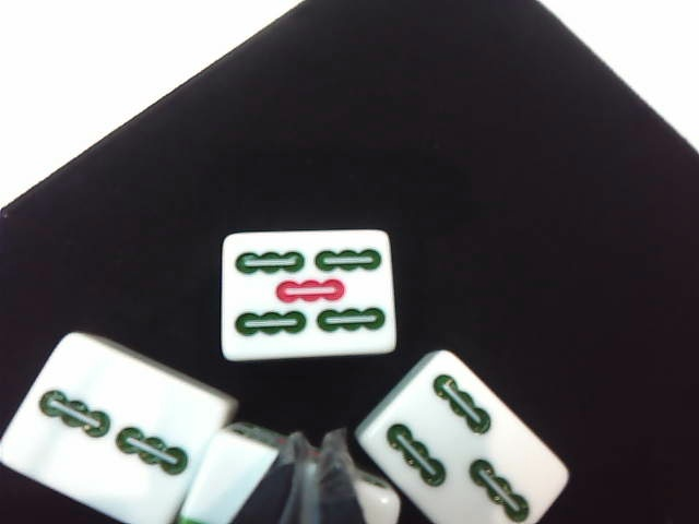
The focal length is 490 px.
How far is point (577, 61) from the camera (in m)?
0.178
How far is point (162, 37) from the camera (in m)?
0.168
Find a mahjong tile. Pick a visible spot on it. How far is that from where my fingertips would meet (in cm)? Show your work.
Where the fingertips would meet: pixel (310, 462), depth ≈ 9.5 cm
Mahjong tile: pixel (307, 294), depth ≈ 12.7 cm
Ahead = object depth − fingertip depth = 12.7 − 9.5 = 3.2 cm
Right of the fingertips ≈ -0.4 cm
Down from the fingertips ≈ -3.0 cm
Straight-line distance = √(ahead² + right² + down²) = √(3.2² + (-0.4)² + (-3.0)²) = 4.4 cm
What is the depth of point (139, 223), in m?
0.150
